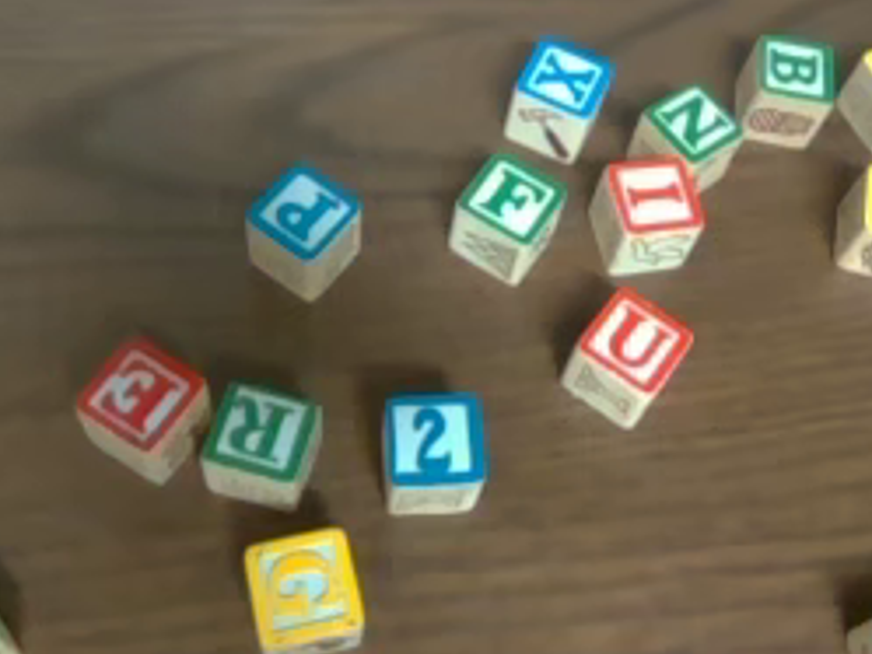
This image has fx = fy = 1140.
### Is it untrue that the yellow block seen at (x=306, y=589) is not right of the red-edged block seen at (x=141, y=407)?
Yes

### After turning this image a quarter turn counterclockwise, is the red-edged block seen at (x=141, y=407) above or below the yellow block seen at (x=306, y=589)?
Below

